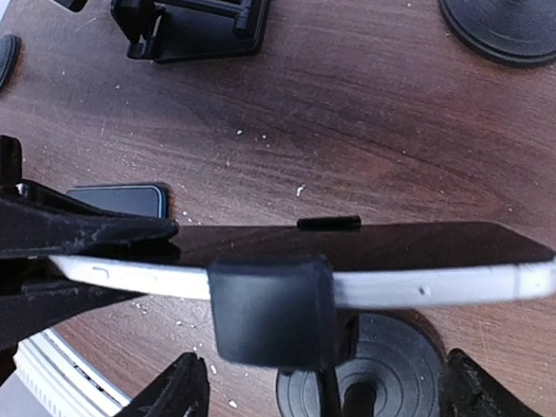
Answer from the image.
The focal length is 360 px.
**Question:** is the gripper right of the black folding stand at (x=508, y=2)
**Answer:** no

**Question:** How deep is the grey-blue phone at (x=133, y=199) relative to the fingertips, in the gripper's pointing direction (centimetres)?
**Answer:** about 19.0 centimetres

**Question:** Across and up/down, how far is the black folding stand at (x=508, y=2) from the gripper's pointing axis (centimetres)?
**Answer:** right: 13.3 centimetres / up: 11.9 centimetres

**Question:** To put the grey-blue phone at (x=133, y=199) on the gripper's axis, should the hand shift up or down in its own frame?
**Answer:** down

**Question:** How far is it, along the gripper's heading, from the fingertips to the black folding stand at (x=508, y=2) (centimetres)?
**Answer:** about 17.5 centimetres

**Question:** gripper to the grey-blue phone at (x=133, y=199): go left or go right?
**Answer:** left

